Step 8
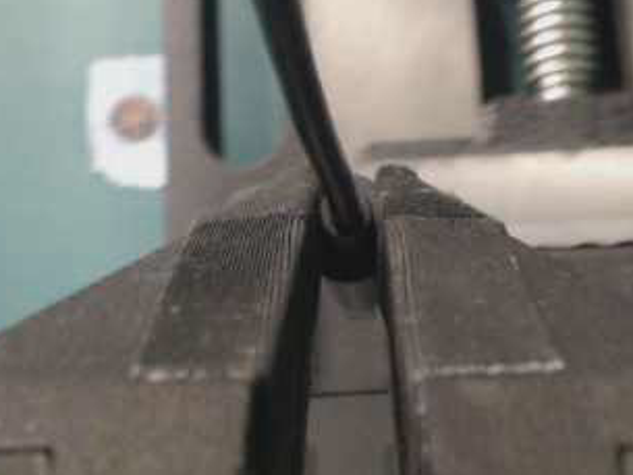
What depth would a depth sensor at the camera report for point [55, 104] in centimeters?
29.7 cm
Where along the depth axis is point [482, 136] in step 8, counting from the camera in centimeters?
23.8 cm
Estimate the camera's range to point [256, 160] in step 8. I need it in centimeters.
29.1 cm
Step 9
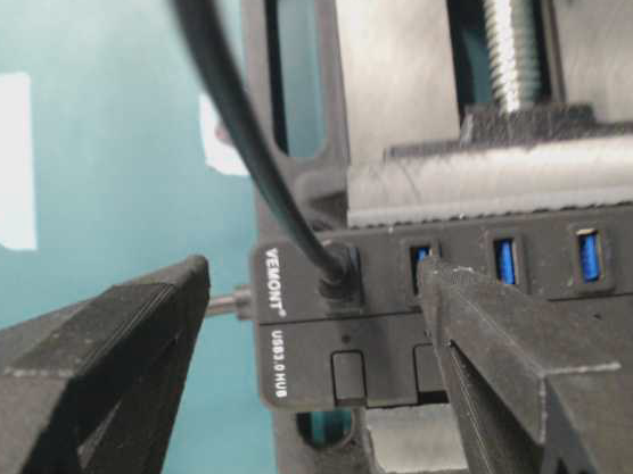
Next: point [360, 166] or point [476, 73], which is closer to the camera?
point [360, 166]
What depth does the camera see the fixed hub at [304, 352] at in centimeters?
18.6 cm
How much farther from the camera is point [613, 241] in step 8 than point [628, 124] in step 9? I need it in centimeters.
3.2 cm
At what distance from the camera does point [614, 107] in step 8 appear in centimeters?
23.8 cm
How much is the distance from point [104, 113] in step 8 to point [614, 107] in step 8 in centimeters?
11.5 cm
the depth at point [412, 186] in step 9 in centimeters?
19.2 cm
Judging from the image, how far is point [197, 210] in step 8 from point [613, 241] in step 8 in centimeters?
9.3 cm
